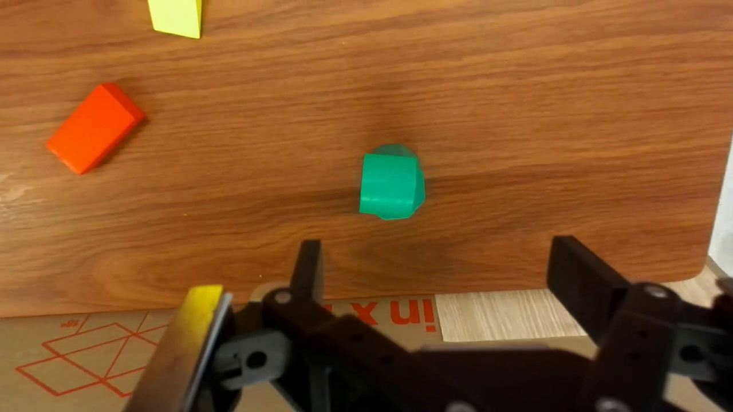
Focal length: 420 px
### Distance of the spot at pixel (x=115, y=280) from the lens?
It's 13.0 inches away.

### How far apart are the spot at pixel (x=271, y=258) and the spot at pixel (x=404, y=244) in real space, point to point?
That's roughly 3.9 inches.

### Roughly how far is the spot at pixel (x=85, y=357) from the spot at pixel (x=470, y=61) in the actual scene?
The distance is about 13.7 inches.

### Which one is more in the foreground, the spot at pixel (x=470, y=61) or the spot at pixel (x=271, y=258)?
That's the spot at pixel (x=470, y=61).

